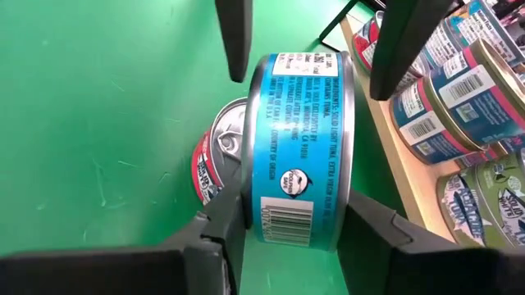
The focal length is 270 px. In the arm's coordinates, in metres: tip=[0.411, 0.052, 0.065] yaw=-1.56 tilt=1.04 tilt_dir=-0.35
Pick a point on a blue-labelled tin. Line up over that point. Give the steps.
Blue-labelled tin: pixel (299, 140)
Spot straight below the gripper: (288, 192)
Error right in the image: about -0.015 m (measured in the arm's xy plane; from this camera angle, the point appears right of the landing spot)
Error up in the image: about 0.002 m
Image right, in the arm's axes = (cos(yaw), sin(yaw)) = (cos(-1.56), sin(-1.56)) = (0.011, -1.000)
Image up, in the arm's axes = (-sin(yaw), cos(yaw)) = (1.000, 0.011)
Move = error right * image right + error up * image up = -0.015 * (0.011, -1.000) + 0.002 * (1.000, 0.011) = (0.002, 0.015) m
New position = tip + move = (0.411, 0.052) + (0.002, 0.015) = (0.413, 0.067) m
Distance to move = sqrt(0.002^2 + 0.015^2) = 0.015 m
Already lined up (within 0.02 m)? 0.015 < 0.02, so yes
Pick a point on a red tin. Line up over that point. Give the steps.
Red tin: pixel (215, 160)
Spot straight below the gripper: (288, 192)
Error right in the image: about -0.019 m
Error up in the image: about 0.027 m
Image right, in the arm's axes = (cos(yaw), sin(yaw)) = (cos(-1.56), sin(-1.56)) = (0.011, -1.000)
Image up, in the arm's axes = (-sin(yaw), cos(yaw)) = (1.000, 0.011)
Move = error right * image right + error up * image up = -0.019 * (0.011, -1.000) + 0.027 * (1.000, 0.011) = (0.027, 0.019) m
New position = tip + move = (0.411, 0.052) + (0.027, 0.019) = (0.438, 0.071) m
Distance to move = sqrt(0.027^2 + 0.019^2) = 0.033 m
Already lined up (within 0.02 m)? 0.033 >= 0.02, so no
